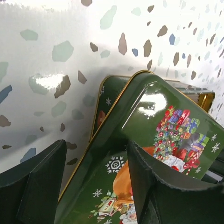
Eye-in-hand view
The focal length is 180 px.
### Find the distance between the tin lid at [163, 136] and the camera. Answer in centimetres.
16.7 cm.

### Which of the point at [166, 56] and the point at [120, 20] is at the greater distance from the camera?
The point at [166, 56].

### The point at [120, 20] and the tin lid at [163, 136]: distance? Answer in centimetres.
11.3 cm.

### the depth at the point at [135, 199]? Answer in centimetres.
11.1 cm.

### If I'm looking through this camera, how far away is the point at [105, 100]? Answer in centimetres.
17.0 cm.

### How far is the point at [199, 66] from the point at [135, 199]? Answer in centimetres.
28.1 cm.

